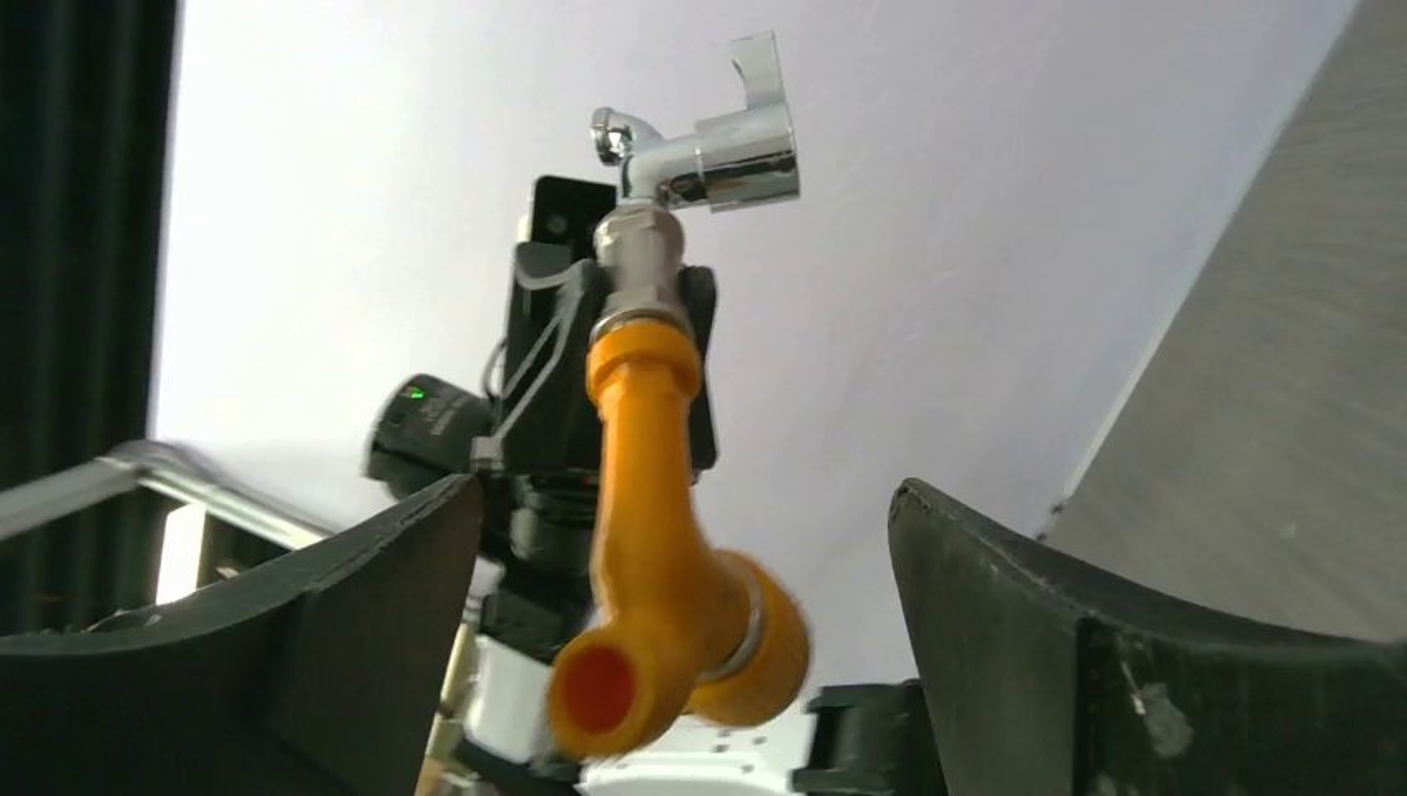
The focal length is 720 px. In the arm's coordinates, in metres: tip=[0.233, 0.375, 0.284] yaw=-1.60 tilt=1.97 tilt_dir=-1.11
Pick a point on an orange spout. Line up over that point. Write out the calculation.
Orange spout: at (701, 645)
Going straight down, the gripper lands: right of the image
Gap right in the image ≈ -0.024 m
Gap up in the image ≈ -0.025 m
Image right, in the arm's axes = (cos(yaw), sin(yaw)) = (cos(-1.60), sin(-1.60)) = (-0.029, -1.000)
Image up, in the arm's axes = (-sin(yaw), cos(yaw)) = (1.000, -0.029)
Move = gap right × image right + gap up × image up = -0.024 × (-0.029, -1.000) + (-0.025) × (1.000, -0.029) = (-0.024, 0.025) m
Goal = tip + move = (0.233, 0.375) + (-0.024, 0.025) = (0.209, 0.400) m
Length of the move = √((-0.024)² + 0.025²) = 0.035 m
Lined up already (within 0.02 m)? 0.035 ≥ 0.02, so no
